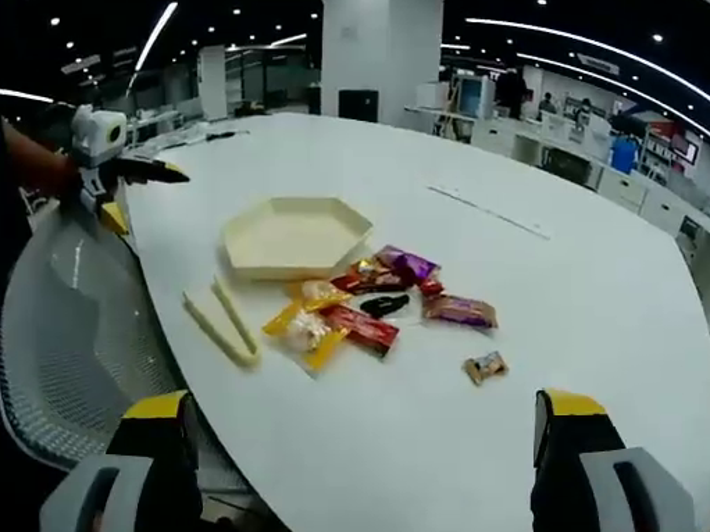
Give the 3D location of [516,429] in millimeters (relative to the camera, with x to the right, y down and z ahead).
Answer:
(137, 141, 195)

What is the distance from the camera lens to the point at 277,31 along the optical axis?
4482 millimetres

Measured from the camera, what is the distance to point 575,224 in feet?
1.776

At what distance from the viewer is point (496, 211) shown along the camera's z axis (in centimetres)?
55.4

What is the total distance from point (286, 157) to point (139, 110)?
626.3 cm

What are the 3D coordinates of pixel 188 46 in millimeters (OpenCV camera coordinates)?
(-3581, -4634, 4152)

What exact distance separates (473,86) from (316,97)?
2160 millimetres

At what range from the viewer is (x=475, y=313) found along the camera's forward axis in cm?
29.3

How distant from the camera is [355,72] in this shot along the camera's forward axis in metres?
2.761

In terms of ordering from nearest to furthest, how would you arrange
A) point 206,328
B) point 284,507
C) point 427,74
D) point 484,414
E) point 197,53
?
point 284,507 < point 484,414 < point 206,328 < point 427,74 < point 197,53

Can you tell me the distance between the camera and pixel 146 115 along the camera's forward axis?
166.55 inches

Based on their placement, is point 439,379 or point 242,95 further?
point 242,95

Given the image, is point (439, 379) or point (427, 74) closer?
point (439, 379)

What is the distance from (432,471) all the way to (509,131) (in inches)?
98.56

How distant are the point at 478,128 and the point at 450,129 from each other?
98.2cm

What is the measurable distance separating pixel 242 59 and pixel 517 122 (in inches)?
212.81

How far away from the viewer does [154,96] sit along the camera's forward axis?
4.339 m

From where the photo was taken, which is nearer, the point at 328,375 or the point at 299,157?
the point at 328,375

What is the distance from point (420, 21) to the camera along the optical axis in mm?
2399

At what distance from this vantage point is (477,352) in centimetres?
27.1

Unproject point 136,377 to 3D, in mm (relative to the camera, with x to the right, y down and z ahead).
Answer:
(-225, 113, 225)

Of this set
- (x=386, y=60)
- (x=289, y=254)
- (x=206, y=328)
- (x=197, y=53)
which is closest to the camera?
(x=206, y=328)

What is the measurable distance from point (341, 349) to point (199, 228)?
358 millimetres
